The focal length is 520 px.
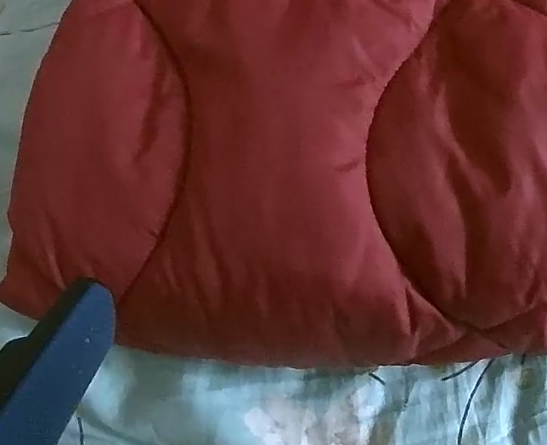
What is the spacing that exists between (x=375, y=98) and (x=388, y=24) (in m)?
0.032

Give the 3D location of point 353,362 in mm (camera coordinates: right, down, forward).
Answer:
(27, 49, 178)

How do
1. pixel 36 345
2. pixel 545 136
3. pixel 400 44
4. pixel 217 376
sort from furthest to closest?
1. pixel 217 376
2. pixel 400 44
3. pixel 545 136
4. pixel 36 345

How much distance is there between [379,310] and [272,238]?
0.129ft

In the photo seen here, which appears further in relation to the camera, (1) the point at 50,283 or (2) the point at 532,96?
(1) the point at 50,283

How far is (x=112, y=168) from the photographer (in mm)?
178

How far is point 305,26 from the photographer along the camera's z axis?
17.7 centimetres

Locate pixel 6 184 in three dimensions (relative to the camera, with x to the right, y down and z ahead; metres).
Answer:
(-0.155, -0.016, 0.277)

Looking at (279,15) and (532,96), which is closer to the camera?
(532,96)

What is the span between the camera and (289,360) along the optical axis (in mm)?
181

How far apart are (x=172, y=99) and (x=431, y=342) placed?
12.2cm

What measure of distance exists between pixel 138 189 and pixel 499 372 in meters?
0.166

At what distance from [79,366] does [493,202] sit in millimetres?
119

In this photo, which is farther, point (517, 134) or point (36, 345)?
point (517, 134)

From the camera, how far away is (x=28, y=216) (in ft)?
0.602

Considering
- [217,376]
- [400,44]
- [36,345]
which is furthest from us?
[217,376]

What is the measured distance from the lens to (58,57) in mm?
204

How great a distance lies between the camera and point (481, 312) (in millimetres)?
154

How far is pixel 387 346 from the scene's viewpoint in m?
0.167

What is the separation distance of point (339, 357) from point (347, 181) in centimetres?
6.2

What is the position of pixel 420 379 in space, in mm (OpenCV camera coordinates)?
(61, 69, 212)

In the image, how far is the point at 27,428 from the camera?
0.078 m

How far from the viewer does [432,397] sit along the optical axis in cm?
21.0
